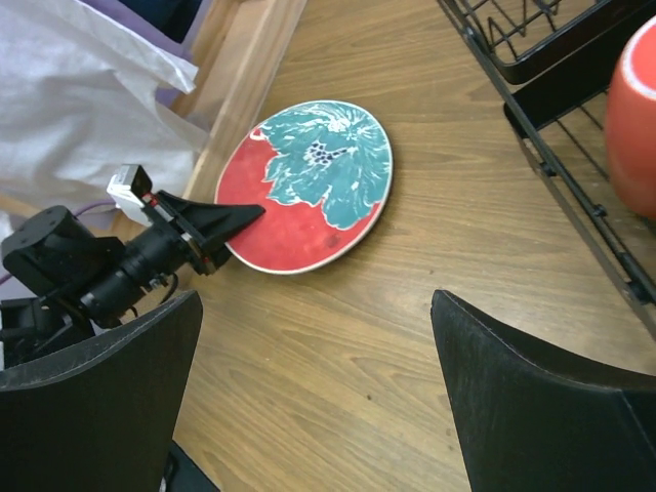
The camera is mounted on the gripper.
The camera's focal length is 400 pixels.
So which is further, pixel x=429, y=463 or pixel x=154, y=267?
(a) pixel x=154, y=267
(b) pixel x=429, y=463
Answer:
(a)
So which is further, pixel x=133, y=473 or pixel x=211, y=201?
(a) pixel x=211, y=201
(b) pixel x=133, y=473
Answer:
(a)
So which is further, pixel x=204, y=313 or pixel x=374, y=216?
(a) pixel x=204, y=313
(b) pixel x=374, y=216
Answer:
(a)
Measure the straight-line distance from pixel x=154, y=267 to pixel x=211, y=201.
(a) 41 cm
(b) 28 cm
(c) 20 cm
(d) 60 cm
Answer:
(c)
